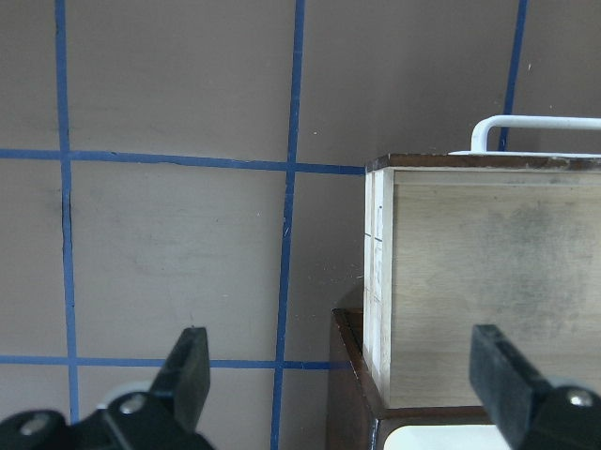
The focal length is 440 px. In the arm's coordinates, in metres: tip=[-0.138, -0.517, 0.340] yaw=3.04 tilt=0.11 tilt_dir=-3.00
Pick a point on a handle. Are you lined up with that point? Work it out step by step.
Handle: at (498, 121)
Where the gripper would land: (294, 204)
Gap right in the image: about 0.160 m
Gap up in the image: about 0.082 m
Image right, in the arm's axes = (cos(yaw), sin(yaw)) = (cos(3.04), sin(3.04)) = (-0.995, 0.101)
Image up, in the arm's axes = (-sin(yaw), cos(yaw)) = (-0.101, -0.995)
Move = gap right * image right + gap up * image up = 0.160 * (-0.995, 0.101) + 0.082 * (-0.101, -0.995) = (-0.167, -0.065) m
Goal = tip + move = (-0.138, -0.517) + (-0.167, -0.065) = (-0.305, -0.582) m
Length of the move = sqrt((-0.167)^2 + (-0.065)^2) = 0.179 m
Lined up (within 0.02 m)? 0.179 >= 0.02, so no
